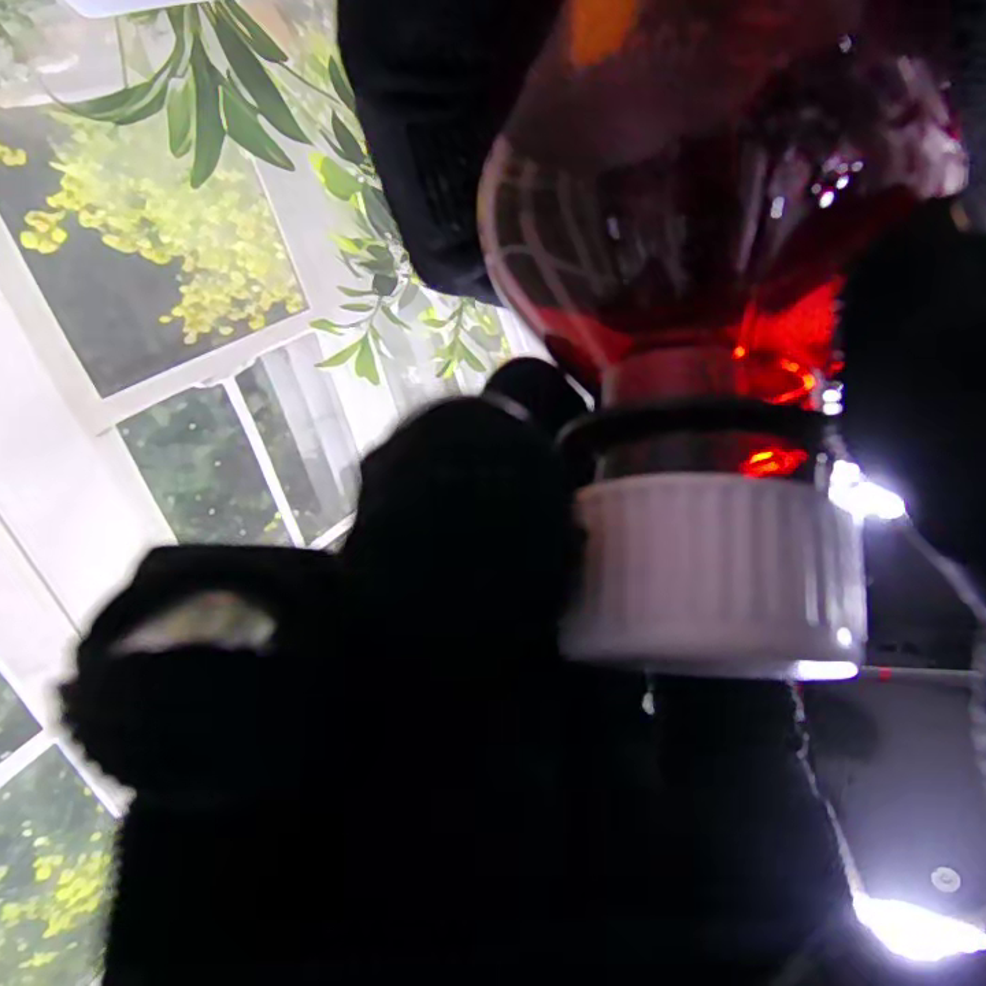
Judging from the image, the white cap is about 2.6 centimetres long.
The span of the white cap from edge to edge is 1.8 centimetres.
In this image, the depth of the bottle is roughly 7.9 centimetres.
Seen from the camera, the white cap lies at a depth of 6.6 centimetres.
